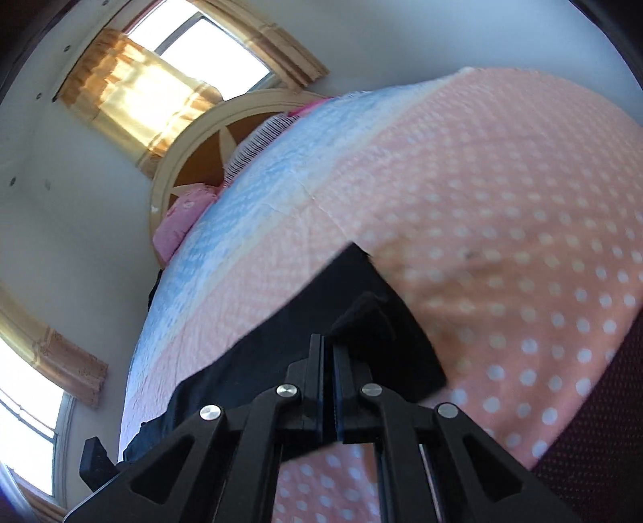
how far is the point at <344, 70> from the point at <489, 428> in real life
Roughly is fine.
207 cm
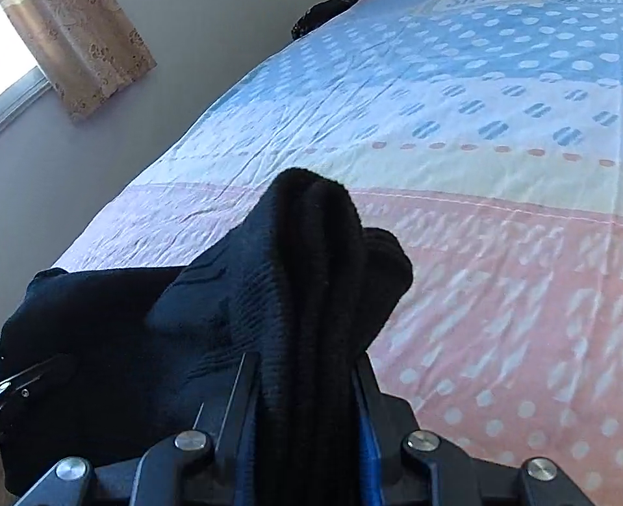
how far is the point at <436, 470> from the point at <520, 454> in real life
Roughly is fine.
14 cm
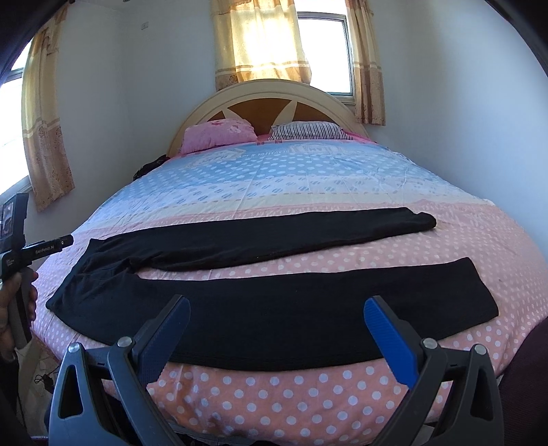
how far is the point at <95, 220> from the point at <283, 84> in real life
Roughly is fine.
173 cm
